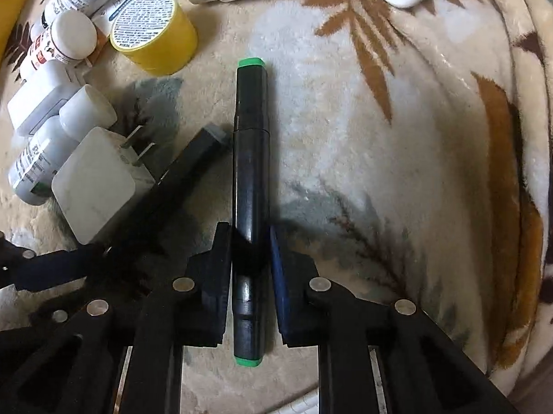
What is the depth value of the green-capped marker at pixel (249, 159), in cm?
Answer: 12 centimeters
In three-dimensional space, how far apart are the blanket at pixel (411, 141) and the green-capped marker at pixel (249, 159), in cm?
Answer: 8 centimeters
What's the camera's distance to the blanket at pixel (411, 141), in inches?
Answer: 5 inches
